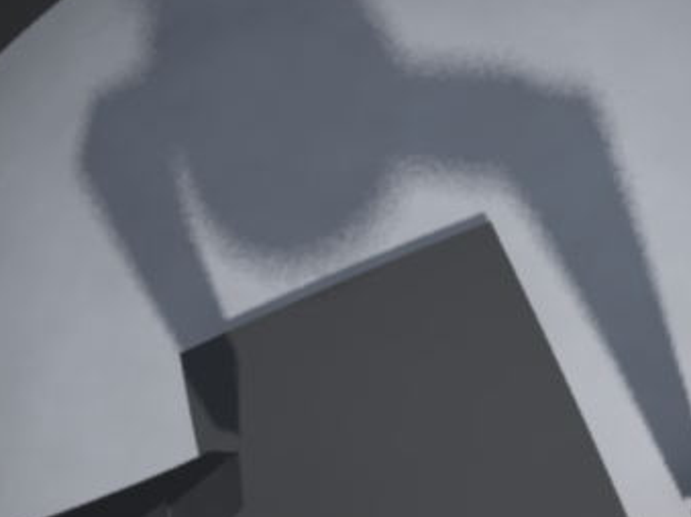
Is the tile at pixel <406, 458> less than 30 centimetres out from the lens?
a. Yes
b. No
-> a
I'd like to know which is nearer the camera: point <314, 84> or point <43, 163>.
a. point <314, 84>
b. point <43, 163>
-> a
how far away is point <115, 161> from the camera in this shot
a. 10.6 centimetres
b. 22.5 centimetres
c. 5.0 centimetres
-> b
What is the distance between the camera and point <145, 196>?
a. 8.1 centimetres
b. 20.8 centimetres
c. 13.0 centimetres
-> b
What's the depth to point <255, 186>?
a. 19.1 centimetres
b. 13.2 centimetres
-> a
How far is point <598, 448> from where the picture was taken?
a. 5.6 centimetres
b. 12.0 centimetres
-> b
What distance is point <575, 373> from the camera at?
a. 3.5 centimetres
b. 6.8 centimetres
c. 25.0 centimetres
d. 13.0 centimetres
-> d
